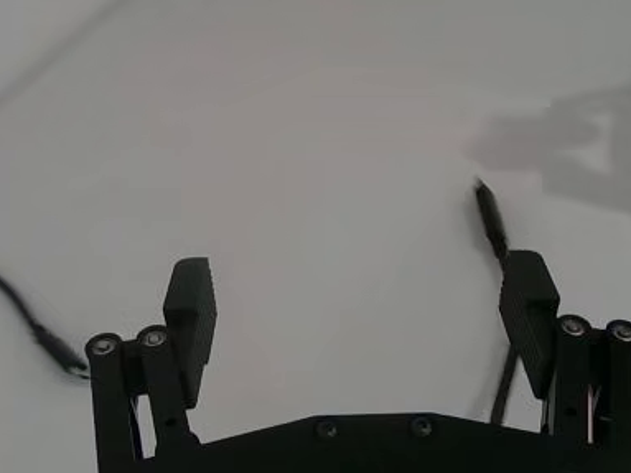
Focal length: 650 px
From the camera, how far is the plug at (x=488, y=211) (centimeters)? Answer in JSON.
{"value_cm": 30.1}

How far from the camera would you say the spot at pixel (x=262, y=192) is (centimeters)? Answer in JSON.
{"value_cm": 35.8}

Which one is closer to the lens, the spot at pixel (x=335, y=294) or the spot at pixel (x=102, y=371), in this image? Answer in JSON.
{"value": "spot at pixel (x=102, y=371)"}

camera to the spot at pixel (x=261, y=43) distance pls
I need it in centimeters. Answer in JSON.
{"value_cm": 44.9}

